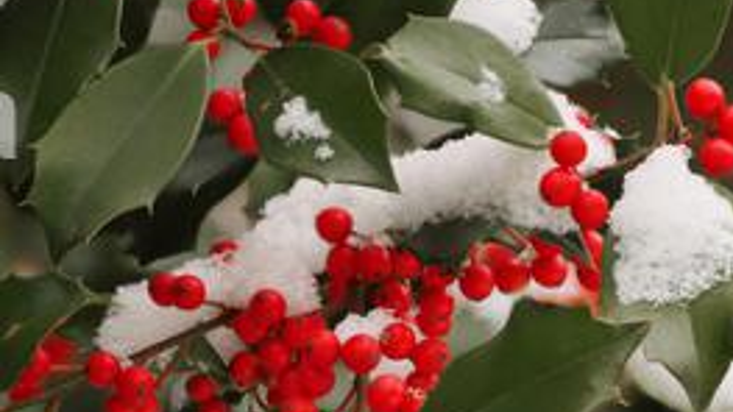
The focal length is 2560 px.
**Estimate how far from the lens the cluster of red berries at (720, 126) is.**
22.8 inches

